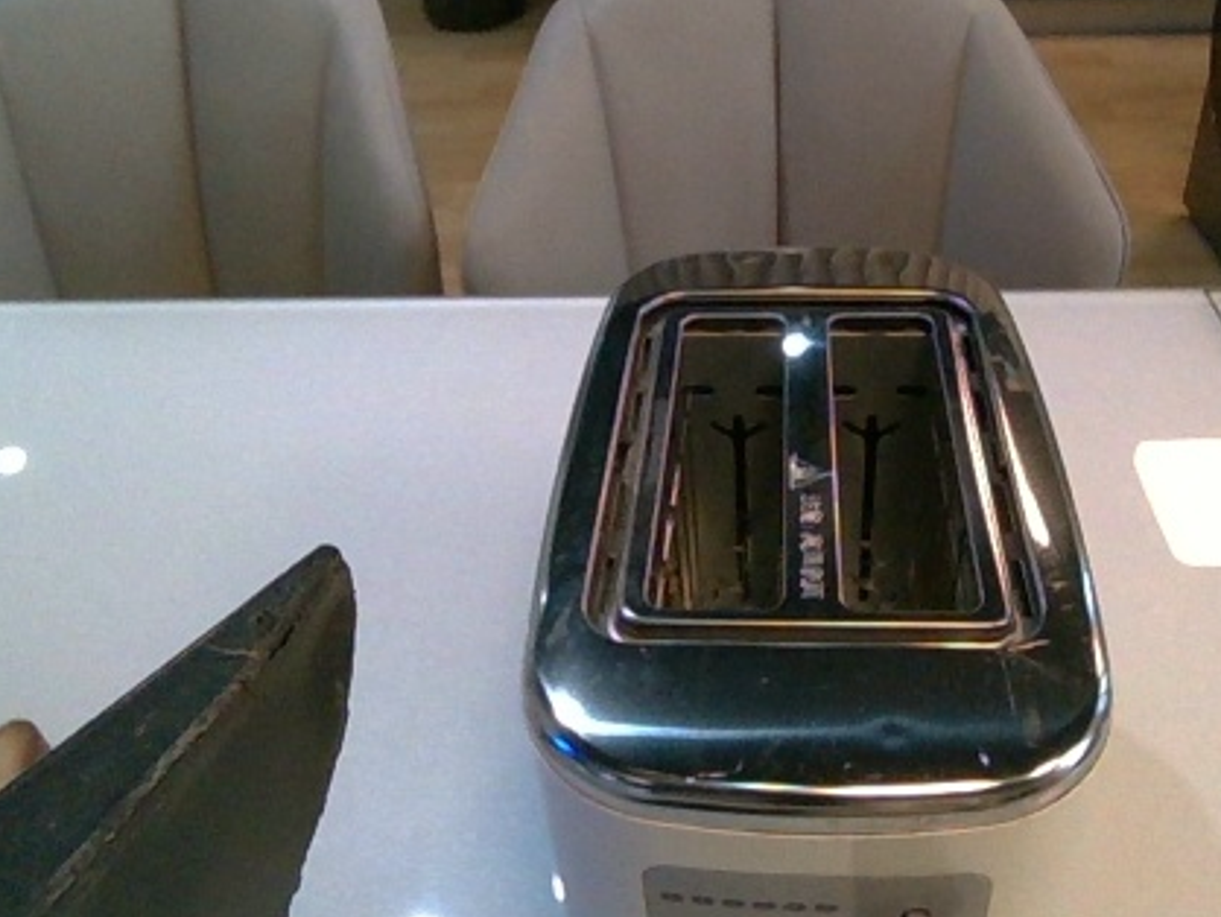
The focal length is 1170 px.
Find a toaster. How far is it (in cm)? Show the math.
Position in the image: (822, 673)
Edges: (530, 635), (1099, 635)
Size in pixels = 1099 − 530 = 569 px
Actual size ≈ 14.4 cm
Depth = focal length × actual size / size in pixels = 1170 × 14.4 / 569 = 29.6 cm
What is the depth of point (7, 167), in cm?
93.3
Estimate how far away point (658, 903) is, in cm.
27.9
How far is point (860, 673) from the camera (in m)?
0.279
